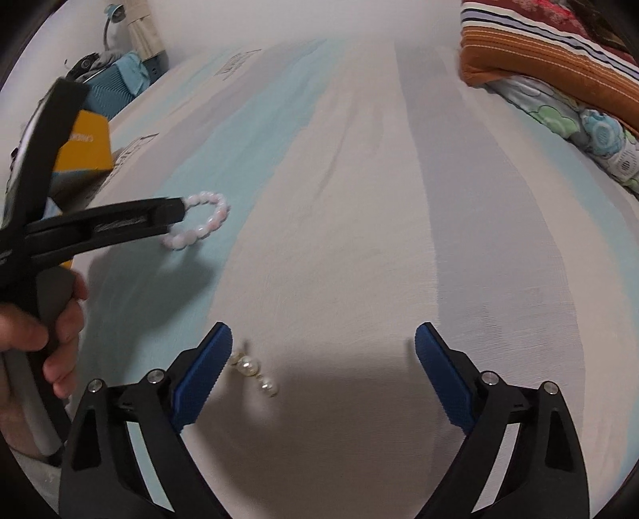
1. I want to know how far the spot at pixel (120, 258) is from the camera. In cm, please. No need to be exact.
19
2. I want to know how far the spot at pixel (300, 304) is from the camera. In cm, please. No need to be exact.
15
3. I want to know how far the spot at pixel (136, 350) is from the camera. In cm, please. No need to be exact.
14
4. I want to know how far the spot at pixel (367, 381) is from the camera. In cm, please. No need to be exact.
13
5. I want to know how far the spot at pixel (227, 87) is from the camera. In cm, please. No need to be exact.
48
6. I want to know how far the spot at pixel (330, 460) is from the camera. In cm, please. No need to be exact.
10
